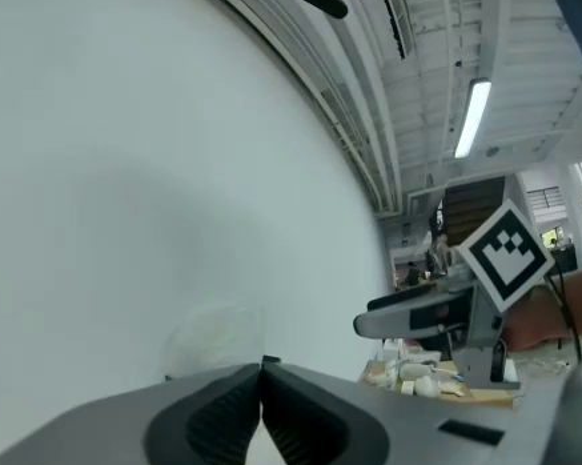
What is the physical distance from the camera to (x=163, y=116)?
0.314m

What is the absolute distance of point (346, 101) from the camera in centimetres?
147.8

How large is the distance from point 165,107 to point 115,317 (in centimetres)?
38.3

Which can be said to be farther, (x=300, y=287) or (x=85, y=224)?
(x=300, y=287)

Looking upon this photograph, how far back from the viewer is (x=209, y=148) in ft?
1.312

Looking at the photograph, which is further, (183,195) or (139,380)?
(183,195)

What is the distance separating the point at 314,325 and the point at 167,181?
566 mm

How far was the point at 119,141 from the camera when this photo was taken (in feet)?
0.764

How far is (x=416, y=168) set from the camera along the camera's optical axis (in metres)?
2.493

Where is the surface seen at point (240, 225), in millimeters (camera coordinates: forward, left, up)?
(417, 106, 16)

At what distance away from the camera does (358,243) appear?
4.754 feet

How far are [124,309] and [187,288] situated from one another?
0.328 feet

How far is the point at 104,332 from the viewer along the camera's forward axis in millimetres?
156

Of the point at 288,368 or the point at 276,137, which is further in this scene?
the point at 276,137

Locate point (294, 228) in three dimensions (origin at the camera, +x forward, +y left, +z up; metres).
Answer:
(0.629, -0.013, 0.013)

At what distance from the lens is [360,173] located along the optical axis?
2399mm

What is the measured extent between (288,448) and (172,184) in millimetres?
360

